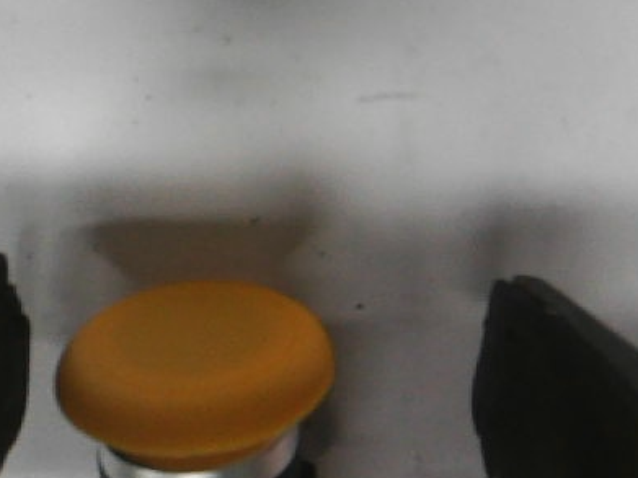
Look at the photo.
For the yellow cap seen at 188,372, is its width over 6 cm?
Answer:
No
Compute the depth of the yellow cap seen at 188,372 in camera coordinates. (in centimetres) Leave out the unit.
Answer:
10.5
